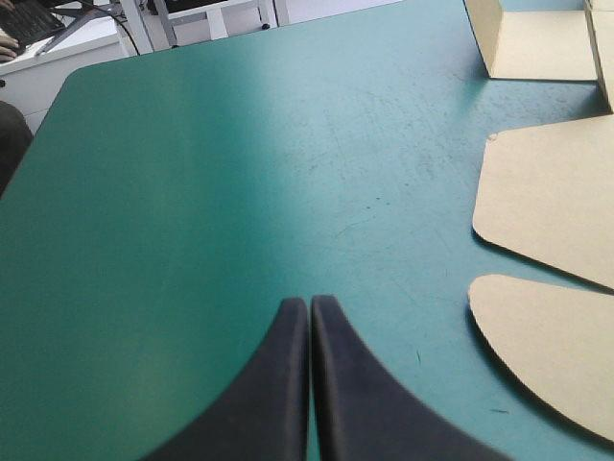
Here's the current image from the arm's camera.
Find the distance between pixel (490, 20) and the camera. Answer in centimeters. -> 57 centimeters
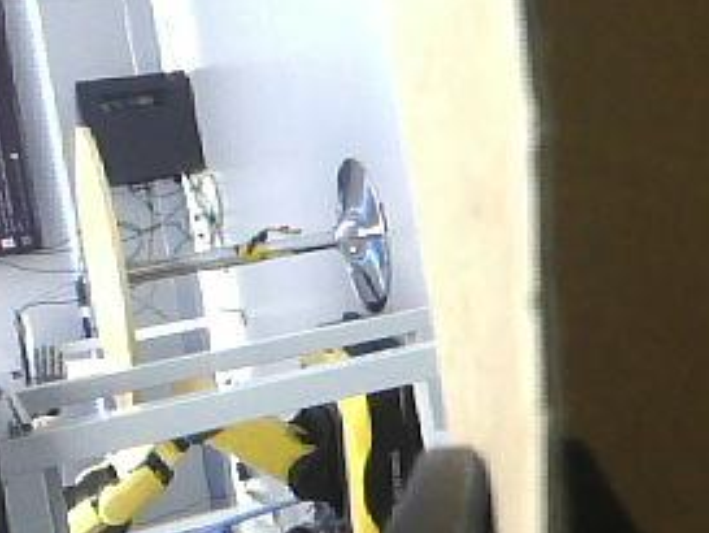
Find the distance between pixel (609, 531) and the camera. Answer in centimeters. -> 10 centimeters
